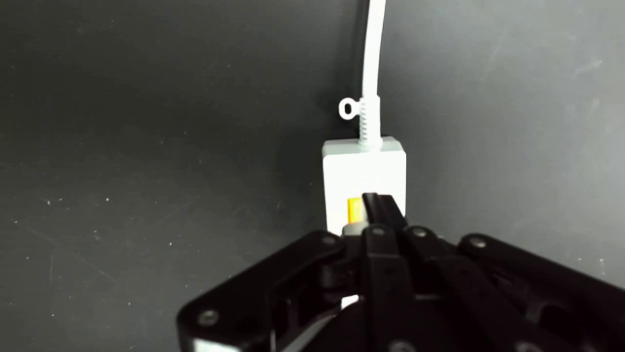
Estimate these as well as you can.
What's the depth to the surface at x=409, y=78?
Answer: 9.2 inches
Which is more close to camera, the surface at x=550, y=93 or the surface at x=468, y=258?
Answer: The surface at x=468, y=258
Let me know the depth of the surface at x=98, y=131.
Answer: 9.9 inches
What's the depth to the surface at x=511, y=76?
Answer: 9.1 inches
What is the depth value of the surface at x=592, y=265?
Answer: 11.0 inches
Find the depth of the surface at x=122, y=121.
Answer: 9.8 inches
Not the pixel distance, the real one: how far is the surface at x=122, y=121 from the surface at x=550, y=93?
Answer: 11.3 inches
